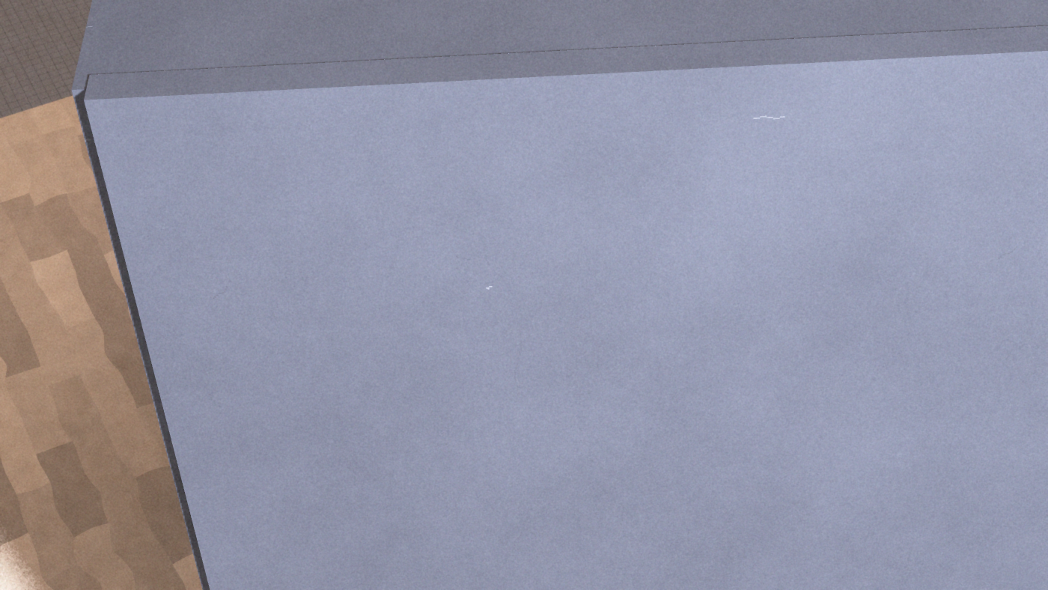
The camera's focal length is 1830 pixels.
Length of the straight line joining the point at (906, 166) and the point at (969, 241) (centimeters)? 3.1 centimetres
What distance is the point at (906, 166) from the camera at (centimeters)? 42.5 centimetres
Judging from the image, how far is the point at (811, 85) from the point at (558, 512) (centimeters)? 15.7 centimetres
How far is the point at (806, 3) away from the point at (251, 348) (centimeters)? 16.0 centimetres
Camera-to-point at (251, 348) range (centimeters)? 45.9 centimetres
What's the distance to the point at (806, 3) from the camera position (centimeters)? 42.0 centimetres
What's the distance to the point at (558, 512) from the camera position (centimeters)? 50.8 centimetres
